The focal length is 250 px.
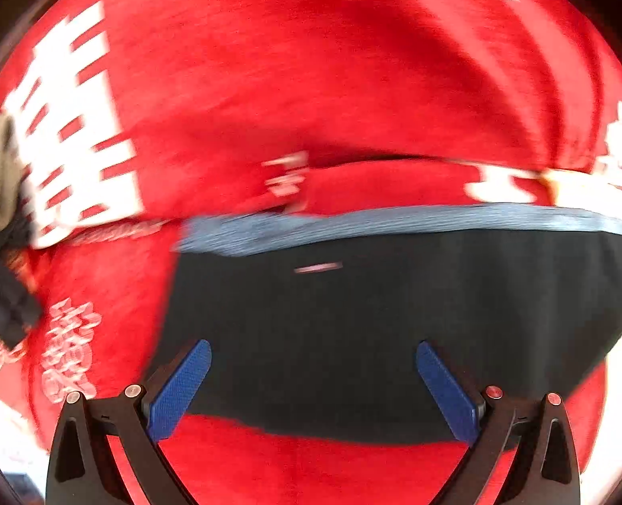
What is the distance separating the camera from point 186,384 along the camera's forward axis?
0.266ft

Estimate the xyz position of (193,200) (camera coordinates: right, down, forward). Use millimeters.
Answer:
(-131, -59, 253)

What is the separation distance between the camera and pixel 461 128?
0.19m

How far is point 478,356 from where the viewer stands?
0.14 metres

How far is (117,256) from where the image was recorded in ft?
0.80

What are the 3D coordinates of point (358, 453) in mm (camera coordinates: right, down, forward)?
(34, 142, 131)

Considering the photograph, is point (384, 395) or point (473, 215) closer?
point (384, 395)

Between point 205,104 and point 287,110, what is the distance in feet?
0.25

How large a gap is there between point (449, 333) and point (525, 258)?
4.51 inches

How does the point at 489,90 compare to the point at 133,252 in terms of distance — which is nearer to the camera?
the point at 489,90

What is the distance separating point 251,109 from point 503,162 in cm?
27.6

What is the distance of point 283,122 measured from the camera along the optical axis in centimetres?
20.4

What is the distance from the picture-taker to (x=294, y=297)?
19.1 cm

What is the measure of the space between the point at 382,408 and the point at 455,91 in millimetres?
256

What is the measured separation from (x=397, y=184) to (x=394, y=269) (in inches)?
3.33

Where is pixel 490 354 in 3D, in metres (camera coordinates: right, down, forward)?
(0.130, 0.071, 0.133)

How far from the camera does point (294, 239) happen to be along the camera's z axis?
0.21 metres

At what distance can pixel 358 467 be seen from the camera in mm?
126

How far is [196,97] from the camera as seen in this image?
0.17 meters

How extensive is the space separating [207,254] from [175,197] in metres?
0.09
